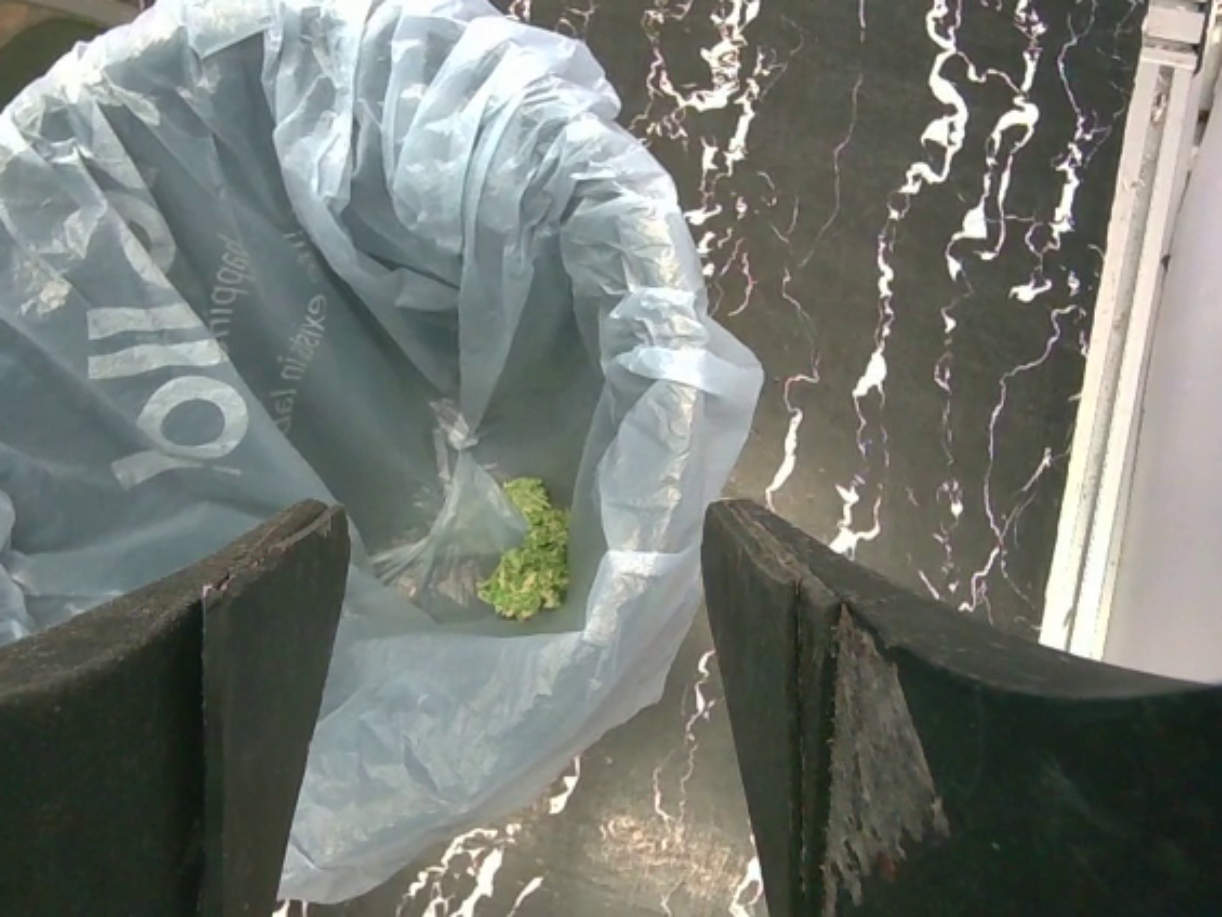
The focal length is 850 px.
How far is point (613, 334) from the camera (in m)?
0.238
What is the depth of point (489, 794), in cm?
19.7
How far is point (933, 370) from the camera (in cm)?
47.6
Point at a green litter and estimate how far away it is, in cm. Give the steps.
Pixel: (528, 582)
Edge pixels: (514, 620), (547, 494)
Apparent span = sqrt((547 - 514)^2 + (620 - 494)^2) = 130 px
True span ≈ 6.9 cm
Distance = focal length * true span / apparent span = 850 * 6.9 / 130 = 45.1 cm
